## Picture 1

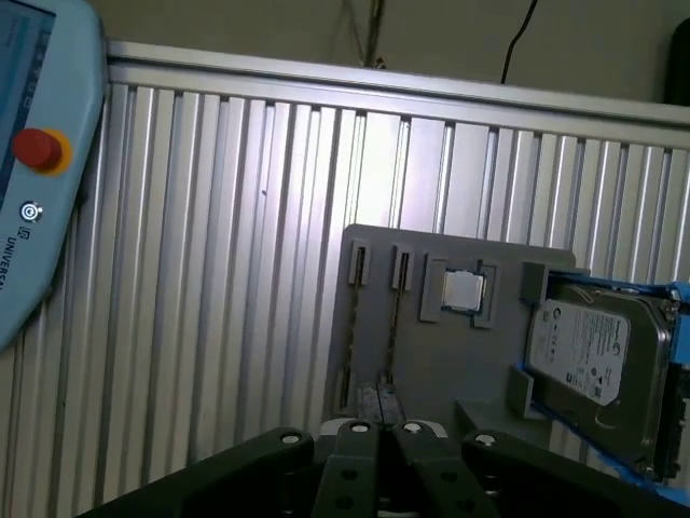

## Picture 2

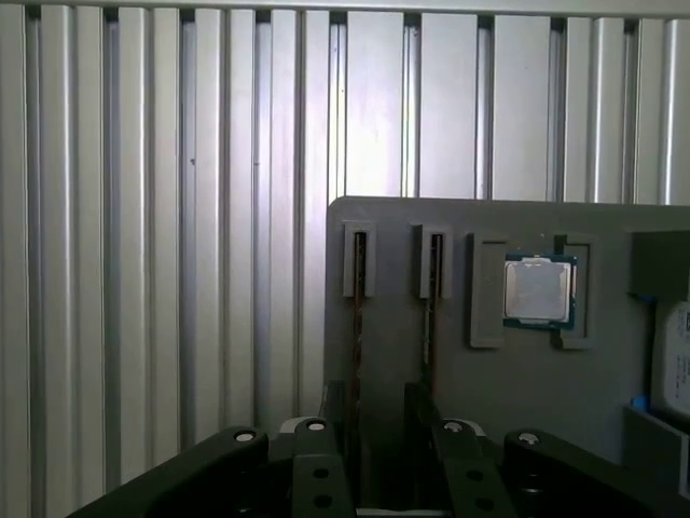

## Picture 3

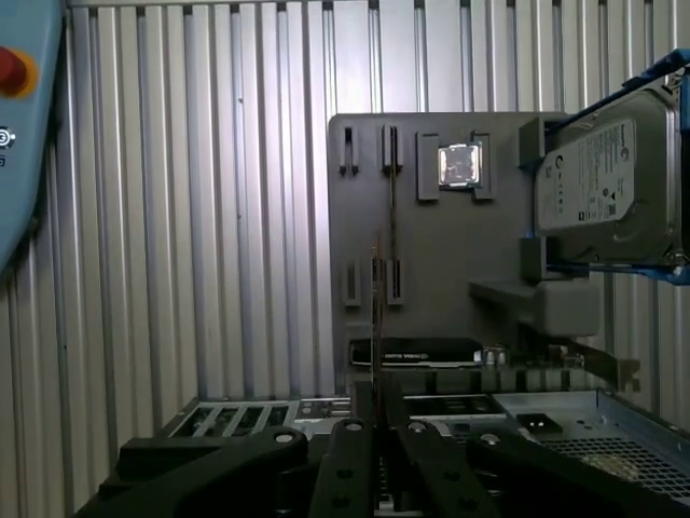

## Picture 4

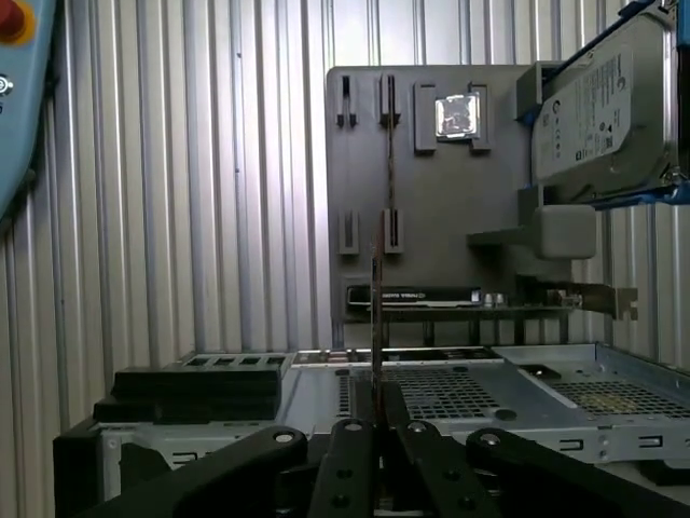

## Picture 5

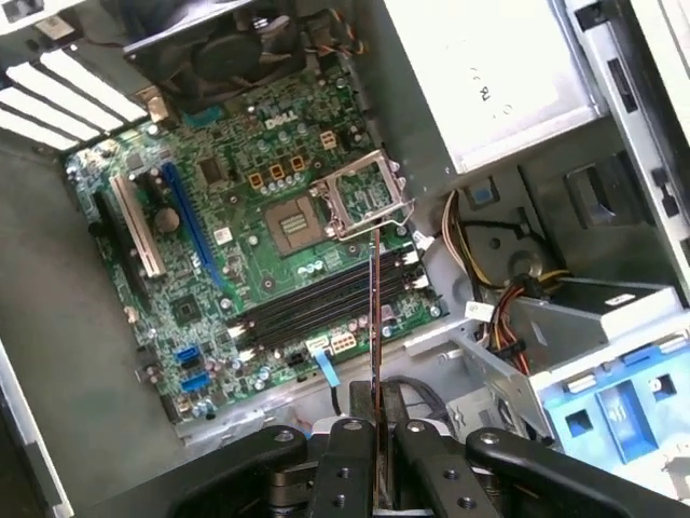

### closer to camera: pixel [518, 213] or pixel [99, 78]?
pixel [99, 78]

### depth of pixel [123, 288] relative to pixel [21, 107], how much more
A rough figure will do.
3in

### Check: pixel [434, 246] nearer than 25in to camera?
yes

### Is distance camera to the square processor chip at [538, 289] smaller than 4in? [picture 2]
no

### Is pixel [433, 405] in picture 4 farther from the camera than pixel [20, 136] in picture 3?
no

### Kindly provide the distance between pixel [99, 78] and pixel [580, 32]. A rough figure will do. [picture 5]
11in

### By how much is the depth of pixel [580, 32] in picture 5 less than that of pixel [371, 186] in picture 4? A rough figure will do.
6in

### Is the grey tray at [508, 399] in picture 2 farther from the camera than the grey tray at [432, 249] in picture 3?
no

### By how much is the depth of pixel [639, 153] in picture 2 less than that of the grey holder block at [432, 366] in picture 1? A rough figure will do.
6in

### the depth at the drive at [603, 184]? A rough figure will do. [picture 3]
10in

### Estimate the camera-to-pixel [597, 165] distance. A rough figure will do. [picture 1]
15in

